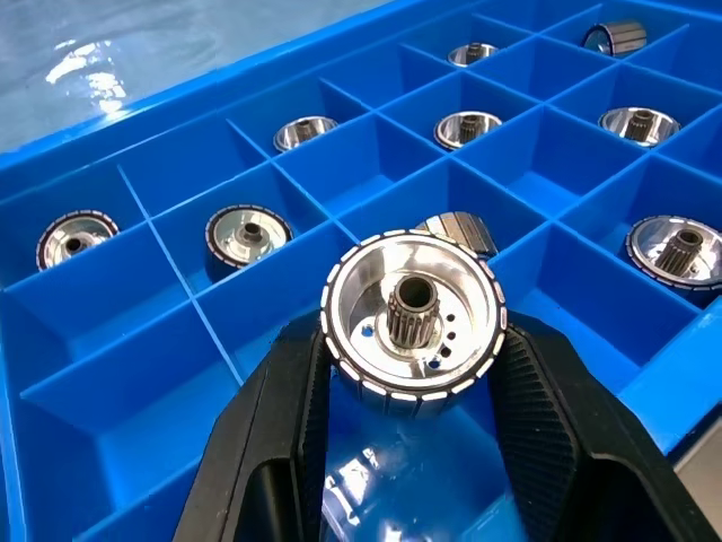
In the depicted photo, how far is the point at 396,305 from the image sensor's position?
8.3cm

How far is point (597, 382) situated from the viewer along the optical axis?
0.068 metres

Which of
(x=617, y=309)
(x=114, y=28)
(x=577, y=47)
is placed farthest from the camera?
(x=114, y=28)

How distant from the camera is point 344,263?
95mm

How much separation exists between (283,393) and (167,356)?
0.305 ft

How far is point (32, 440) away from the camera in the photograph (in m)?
0.112

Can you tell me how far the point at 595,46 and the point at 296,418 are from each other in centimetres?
27.1

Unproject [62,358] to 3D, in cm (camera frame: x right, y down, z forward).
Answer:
(-10.6, 3.2, 16.3)

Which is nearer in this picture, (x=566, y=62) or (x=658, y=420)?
(x=658, y=420)

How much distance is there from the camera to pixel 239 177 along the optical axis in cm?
18.1

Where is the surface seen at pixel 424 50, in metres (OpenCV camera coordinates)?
(0.041, -0.125, 0.254)

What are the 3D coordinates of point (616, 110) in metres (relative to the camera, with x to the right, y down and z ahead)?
(0.119, -0.073, 0.201)

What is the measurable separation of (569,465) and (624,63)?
0.214 m

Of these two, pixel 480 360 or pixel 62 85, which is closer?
pixel 480 360

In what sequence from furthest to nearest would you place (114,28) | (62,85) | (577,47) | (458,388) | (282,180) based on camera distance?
1. (114,28)
2. (62,85)
3. (577,47)
4. (282,180)
5. (458,388)

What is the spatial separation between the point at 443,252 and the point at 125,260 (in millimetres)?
129

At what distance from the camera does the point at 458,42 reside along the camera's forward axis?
26.3 centimetres

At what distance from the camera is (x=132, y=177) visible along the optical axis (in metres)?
0.198

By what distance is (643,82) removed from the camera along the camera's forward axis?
0.669 ft

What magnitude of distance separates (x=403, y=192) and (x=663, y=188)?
3.92 inches

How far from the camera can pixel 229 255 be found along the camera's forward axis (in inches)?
6.51

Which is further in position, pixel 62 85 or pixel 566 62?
pixel 62 85

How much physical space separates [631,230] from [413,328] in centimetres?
11.9
